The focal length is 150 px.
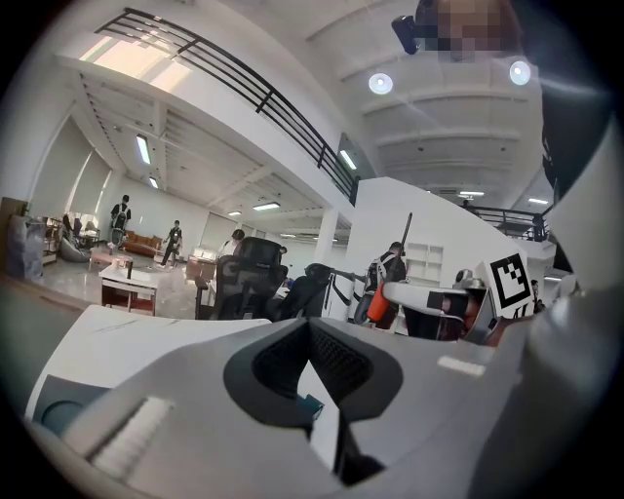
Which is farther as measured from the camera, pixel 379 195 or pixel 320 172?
pixel 379 195

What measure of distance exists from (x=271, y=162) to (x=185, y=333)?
225.4 centimetres

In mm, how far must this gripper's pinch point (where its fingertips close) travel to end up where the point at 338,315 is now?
2288

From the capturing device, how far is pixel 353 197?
399.7 centimetres

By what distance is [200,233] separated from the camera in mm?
4586

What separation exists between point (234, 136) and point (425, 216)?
3.680 meters

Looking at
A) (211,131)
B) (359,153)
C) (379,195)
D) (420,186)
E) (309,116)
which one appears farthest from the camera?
(420,186)

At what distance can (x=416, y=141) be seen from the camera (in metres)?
3.796

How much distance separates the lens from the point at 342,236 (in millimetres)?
5346

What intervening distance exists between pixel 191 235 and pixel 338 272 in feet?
16.739

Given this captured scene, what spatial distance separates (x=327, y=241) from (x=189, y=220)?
4735 mm

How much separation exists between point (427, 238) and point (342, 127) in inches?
144.80

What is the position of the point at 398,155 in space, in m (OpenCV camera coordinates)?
(3.564, -3.573, 4.771)

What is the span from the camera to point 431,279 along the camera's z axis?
2.247 meters

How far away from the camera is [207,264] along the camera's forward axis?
3441 mm

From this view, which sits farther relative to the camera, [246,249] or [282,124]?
[282,124]

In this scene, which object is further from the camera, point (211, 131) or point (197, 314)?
point (211, 131)

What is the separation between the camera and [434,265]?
227.7 centimetres

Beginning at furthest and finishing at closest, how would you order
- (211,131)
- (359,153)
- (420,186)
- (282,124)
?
(420,186)
(359,153)
(282,124)
(211,131)

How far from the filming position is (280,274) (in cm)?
106.1

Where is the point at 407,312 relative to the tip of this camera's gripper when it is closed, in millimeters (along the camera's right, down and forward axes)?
(123, 36, 54)

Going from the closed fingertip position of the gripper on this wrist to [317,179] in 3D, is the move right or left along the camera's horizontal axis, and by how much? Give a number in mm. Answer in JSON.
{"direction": "right", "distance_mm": 158}

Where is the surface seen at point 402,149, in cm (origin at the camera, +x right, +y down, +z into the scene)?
(353.2, -361.4, 441.2)

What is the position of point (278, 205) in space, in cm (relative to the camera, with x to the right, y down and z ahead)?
(-75.9, -101.6, 360.4)

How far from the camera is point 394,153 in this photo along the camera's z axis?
4762mm

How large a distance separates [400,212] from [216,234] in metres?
5.616

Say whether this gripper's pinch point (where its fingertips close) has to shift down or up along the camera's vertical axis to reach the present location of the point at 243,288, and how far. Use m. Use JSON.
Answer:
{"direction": "down", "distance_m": 0.240}
